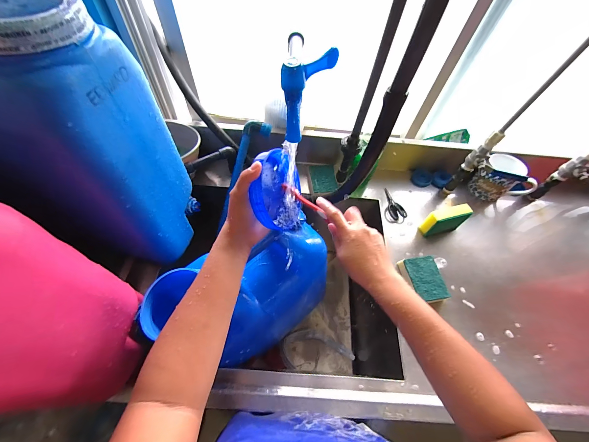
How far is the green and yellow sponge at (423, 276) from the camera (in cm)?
55.3
